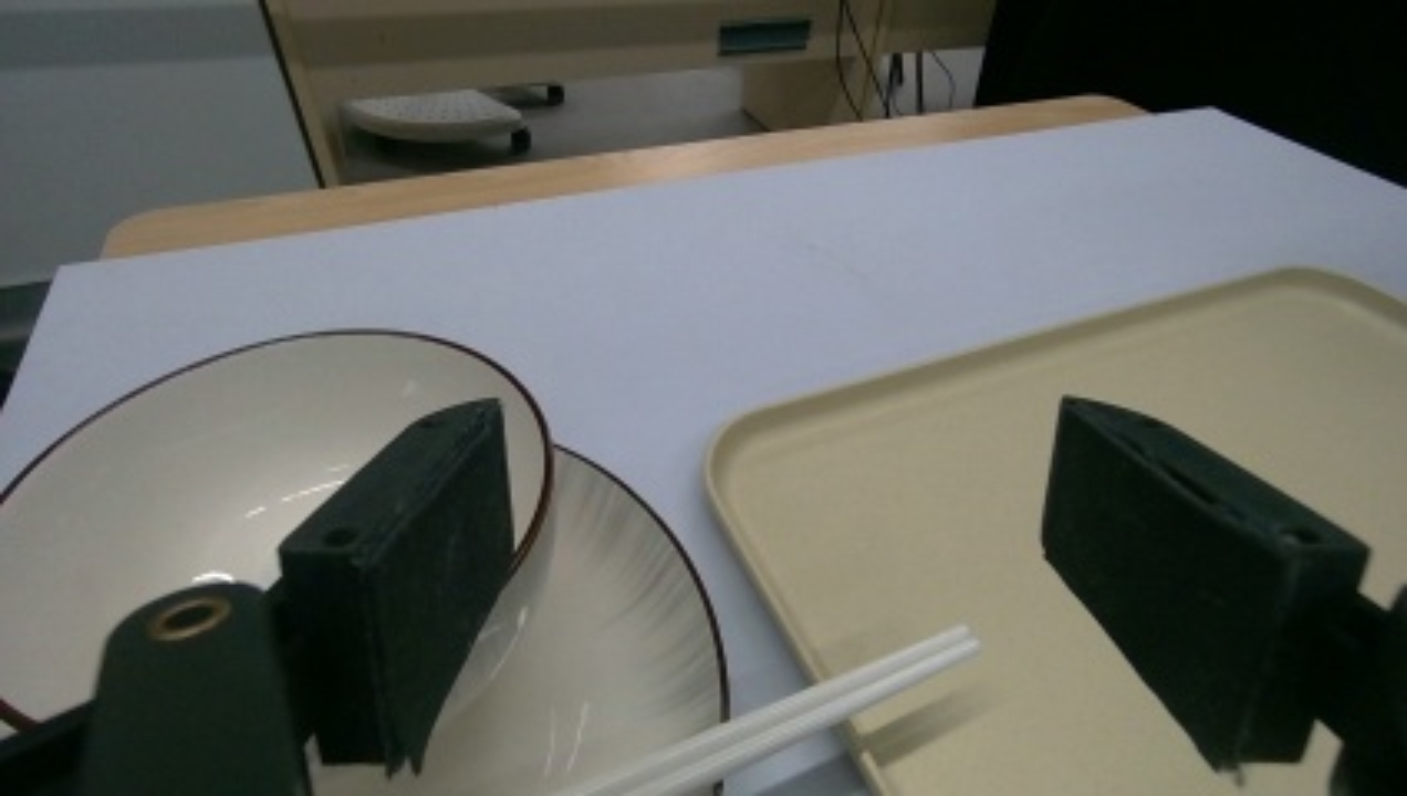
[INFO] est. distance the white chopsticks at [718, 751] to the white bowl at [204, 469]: 14.6 cm.
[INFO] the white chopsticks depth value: 16.1 cm.
